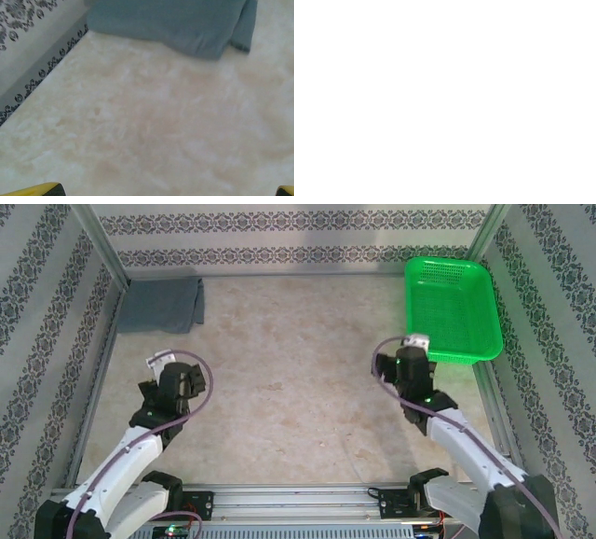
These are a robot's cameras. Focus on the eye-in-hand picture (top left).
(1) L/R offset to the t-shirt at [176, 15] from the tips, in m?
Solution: right by 0.012 m
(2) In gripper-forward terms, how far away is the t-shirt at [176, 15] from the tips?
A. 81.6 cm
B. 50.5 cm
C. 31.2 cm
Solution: C
